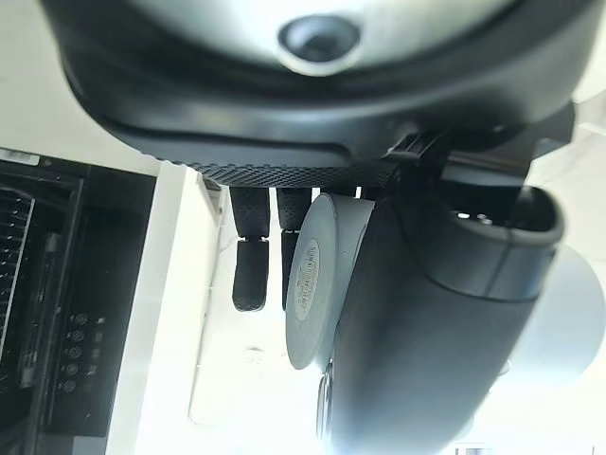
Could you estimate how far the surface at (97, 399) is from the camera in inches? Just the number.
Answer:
16.6
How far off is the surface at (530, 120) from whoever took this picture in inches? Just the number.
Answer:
2.0
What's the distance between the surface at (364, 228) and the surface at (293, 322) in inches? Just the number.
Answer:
2.1
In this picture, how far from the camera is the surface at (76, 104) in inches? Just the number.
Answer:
16.4
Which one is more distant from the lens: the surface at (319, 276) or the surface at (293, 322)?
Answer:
surface at (293, 322)
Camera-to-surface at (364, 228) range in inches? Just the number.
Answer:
3.4
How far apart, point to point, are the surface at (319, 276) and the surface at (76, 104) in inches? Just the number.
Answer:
20.5
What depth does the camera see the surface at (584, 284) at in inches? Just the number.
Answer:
3.9
